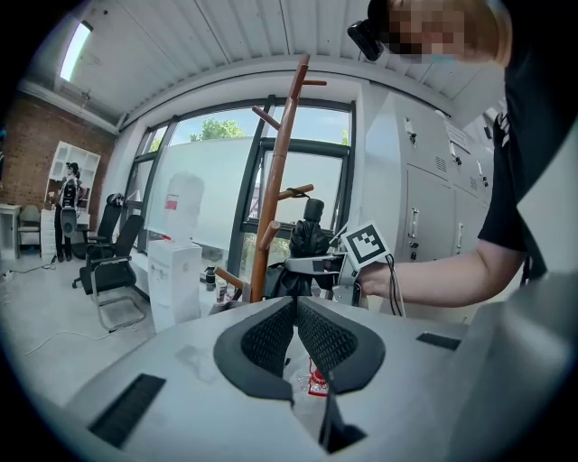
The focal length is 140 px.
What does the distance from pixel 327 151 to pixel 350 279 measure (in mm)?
1264

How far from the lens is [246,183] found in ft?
3.835

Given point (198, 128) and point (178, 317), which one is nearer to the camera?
point (178, 317)

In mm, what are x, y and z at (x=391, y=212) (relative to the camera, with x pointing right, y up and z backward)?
(389, 71, -457)

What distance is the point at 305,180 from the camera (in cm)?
126.4

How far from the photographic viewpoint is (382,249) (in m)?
0.198

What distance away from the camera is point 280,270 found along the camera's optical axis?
25.1 cm

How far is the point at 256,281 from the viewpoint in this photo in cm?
27.4

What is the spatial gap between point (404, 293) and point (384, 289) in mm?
41

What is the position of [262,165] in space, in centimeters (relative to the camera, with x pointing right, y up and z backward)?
(-29.4, 67.4, -131.1)

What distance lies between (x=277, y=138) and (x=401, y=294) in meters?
0.417

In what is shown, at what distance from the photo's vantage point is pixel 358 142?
97.4 cm

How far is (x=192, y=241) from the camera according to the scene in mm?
1360

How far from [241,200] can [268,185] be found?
0.987 m

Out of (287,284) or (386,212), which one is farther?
(386,212)

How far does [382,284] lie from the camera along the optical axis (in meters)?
0.215

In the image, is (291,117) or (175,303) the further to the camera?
(175,303)

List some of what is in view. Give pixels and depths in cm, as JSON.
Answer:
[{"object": "umbrella", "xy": [307, 239], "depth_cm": 26.1}, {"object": "stand", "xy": [275, 194], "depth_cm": 28.2}]
